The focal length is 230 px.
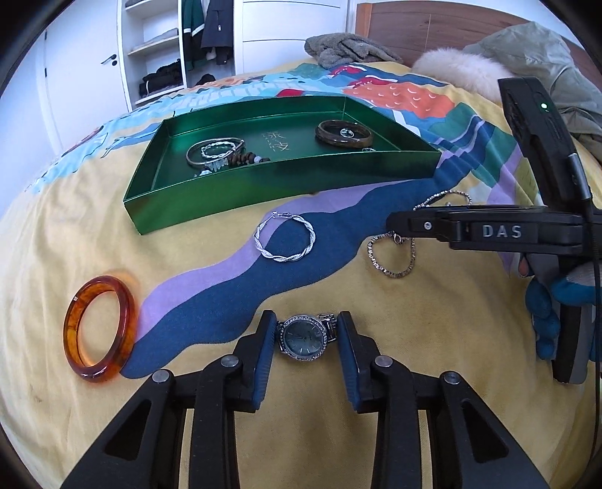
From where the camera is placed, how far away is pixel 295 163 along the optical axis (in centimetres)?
16.1

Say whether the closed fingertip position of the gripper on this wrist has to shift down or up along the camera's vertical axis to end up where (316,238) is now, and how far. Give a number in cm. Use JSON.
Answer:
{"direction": "up", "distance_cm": 4.7}

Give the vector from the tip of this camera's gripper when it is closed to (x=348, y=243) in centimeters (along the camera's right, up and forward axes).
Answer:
(2.8, 4.3, 2.2)

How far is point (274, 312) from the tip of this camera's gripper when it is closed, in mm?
20

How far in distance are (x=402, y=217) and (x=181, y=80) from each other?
5.458 ft

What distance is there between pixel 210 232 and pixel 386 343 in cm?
13.3

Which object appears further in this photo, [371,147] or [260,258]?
[371,147]

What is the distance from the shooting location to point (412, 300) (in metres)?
0.129

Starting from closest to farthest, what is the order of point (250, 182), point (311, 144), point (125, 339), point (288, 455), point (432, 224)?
point (288, 455) → point (125, 339) → point (432, 224) → point (250, 182) → point (311, 144)

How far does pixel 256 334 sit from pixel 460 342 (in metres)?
0.116

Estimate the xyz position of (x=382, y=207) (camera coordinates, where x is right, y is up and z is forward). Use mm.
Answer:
(63, 40, 182)

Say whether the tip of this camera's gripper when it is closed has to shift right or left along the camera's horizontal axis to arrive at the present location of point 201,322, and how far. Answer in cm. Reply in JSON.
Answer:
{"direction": "left", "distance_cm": 5.8}

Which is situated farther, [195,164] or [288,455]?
[195,164]

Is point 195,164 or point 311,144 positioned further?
point 311,144

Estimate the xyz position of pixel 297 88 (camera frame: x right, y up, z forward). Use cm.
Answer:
(-2.3, 42.4, 47.2)

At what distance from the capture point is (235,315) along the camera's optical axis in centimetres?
11.8

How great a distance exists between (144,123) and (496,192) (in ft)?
2.134

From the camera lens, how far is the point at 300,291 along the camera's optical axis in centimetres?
12.8

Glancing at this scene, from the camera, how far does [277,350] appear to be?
0.109 m

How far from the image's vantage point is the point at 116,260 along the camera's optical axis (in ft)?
0.442

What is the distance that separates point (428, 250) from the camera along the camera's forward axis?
156 millimetres

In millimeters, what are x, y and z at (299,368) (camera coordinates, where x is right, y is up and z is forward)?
(-3, -55, 105)

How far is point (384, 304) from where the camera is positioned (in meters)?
0.127

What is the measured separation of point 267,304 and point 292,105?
1.064 ft

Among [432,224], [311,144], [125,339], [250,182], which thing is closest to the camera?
[125,339]

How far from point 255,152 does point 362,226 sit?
14.6cm

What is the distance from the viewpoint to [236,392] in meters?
0.067
